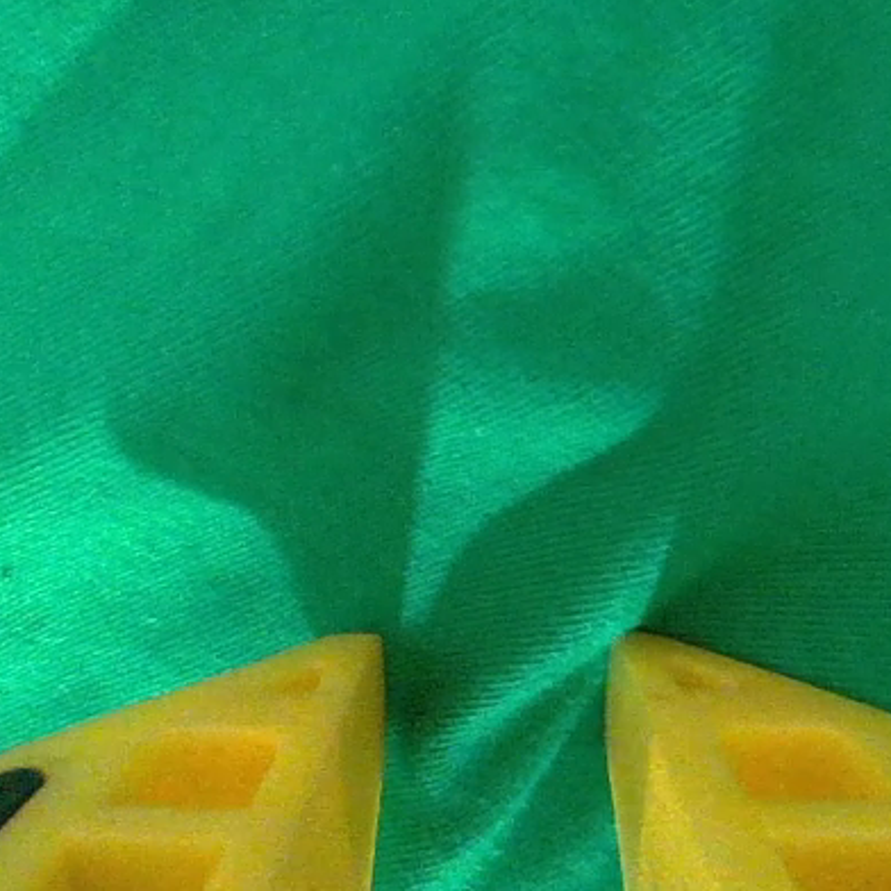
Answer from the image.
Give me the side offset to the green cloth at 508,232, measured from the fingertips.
right by 1 mm
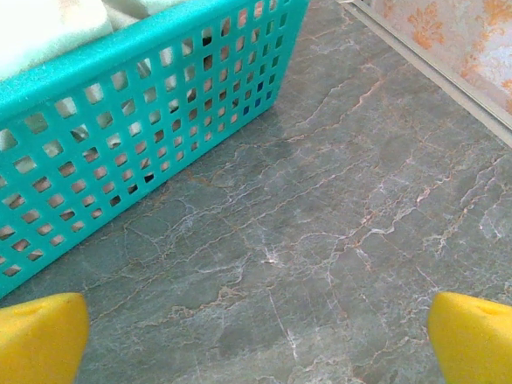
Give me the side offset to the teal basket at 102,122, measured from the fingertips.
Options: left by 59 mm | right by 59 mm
left by 59 mm
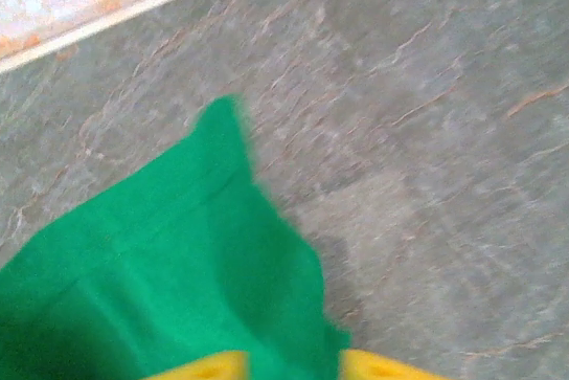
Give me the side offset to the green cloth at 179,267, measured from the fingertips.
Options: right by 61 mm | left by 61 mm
left by 61 mm
